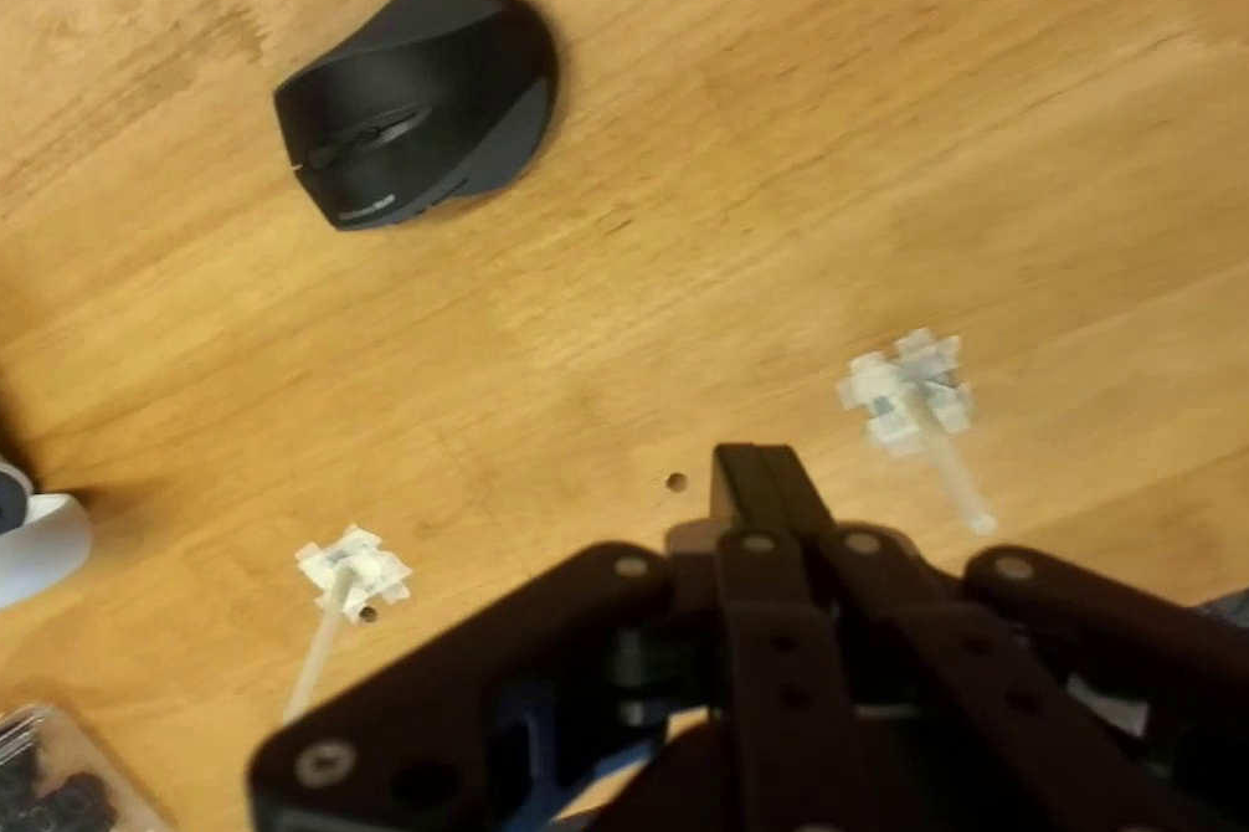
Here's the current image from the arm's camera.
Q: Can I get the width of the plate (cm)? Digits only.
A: not in frame
